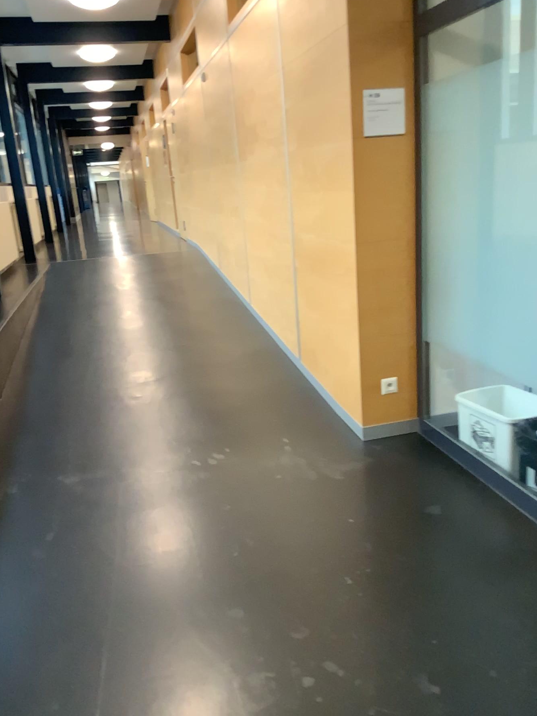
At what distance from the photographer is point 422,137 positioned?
3.10 metres

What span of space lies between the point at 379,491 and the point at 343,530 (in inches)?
14.8

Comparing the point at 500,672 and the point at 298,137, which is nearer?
the point at 500,672

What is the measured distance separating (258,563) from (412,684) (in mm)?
764

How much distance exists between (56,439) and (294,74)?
258 cm

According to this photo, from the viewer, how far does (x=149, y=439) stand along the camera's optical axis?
142 inches

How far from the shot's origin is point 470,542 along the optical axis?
2.45 m

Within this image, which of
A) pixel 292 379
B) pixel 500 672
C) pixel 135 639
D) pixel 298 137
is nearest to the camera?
pixel 500 672

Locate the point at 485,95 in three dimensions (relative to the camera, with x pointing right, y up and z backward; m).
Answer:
(1.04, 1.26, -3.04)

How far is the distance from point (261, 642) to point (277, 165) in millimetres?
3271

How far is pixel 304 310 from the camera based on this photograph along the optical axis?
4209 millimetres

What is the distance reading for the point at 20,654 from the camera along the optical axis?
6.75 ft

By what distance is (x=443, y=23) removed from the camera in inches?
108

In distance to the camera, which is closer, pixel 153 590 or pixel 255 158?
pixel 153 590

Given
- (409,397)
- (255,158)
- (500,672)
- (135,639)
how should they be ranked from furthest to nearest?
(255,158), (409,397), (135,639), (500,672)

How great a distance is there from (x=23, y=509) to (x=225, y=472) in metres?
0.95

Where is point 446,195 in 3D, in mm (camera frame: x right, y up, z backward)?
(862, 790, -3090)

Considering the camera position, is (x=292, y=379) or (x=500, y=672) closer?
(x=500, y=672)

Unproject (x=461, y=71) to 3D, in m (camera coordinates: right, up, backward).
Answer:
(0.92, 1.37, -3.04)

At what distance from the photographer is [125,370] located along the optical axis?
4654 millimetres

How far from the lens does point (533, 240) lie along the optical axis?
236cm

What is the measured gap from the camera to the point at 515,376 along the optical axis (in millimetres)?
2561

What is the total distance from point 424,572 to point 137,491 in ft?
4.61
